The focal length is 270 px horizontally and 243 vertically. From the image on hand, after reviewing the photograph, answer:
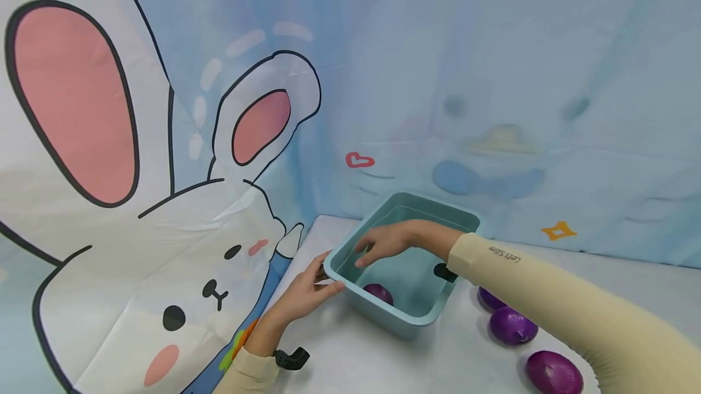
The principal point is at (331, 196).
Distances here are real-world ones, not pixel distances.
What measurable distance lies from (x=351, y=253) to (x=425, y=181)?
26.5 cm

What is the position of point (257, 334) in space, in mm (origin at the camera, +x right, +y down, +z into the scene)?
(-127, 261, 459)

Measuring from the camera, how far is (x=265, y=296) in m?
0.650

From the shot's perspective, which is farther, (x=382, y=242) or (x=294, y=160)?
(x=294, y=160)

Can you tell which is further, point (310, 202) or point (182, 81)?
point (310, 202)

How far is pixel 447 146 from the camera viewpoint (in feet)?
1.853

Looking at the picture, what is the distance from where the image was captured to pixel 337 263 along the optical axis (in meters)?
0.571

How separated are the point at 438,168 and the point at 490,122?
0.504ft

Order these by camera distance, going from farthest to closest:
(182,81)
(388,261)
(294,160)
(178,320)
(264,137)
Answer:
(388,261)
(294,160)
(264,137)
(178,320)
(182,81)

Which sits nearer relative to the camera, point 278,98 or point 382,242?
point 382,242

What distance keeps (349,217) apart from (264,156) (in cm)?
46.2

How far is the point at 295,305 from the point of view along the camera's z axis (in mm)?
474

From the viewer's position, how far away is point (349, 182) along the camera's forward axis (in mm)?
738

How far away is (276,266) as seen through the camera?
27.43 inches

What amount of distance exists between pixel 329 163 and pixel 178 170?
38.5cm

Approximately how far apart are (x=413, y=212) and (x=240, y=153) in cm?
43.9

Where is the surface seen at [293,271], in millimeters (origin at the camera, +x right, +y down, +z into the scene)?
(-107, 228, 743)

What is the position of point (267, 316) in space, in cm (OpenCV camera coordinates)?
(-11.1, 23.0, 46.8)

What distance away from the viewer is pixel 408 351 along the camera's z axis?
55.1cm

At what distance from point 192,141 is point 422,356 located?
1.983 feet

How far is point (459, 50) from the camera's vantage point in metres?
0.425

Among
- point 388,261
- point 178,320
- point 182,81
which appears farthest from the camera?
point 388,261

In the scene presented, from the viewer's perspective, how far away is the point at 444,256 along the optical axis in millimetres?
403
